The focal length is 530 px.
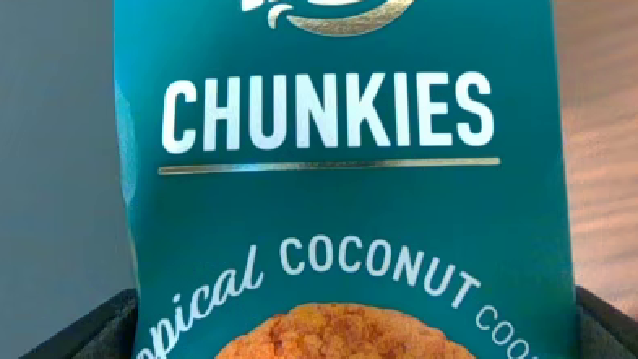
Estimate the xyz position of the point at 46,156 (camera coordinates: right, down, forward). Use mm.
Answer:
(-114, -10, 225)

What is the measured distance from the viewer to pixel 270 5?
7.9 centimetres

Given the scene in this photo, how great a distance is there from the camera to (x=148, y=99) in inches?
3.18

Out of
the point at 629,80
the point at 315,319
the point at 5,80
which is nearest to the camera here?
the point at 315,319

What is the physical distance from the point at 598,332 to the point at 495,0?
5.2 cm

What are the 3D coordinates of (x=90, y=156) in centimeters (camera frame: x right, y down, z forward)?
(-9.2, -1.0, 21.7)

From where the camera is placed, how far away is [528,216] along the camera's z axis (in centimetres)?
7.6

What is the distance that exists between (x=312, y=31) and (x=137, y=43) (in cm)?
2.8

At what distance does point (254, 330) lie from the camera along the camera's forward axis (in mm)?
76

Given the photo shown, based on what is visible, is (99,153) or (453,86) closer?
(453,86)

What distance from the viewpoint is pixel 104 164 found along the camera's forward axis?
214mm

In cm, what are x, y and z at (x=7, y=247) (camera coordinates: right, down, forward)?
(-12.6, 2.7, 22.1)

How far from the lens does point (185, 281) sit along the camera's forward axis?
0.08 m

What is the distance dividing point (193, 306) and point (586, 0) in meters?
0.19

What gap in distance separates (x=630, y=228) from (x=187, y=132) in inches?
7.83

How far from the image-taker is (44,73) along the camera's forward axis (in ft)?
0.77

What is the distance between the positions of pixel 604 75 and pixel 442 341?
6.67 inches

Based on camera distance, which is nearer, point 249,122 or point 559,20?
point 249,122

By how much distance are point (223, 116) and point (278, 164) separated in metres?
0.01

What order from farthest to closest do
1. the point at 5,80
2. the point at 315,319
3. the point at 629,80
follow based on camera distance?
the point at 5,80 → the point at 629,80 → the point at 315,319

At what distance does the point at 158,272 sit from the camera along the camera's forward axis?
7.9 cm

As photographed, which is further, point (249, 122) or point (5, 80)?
point (5, 80)

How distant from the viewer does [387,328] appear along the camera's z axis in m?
0.07
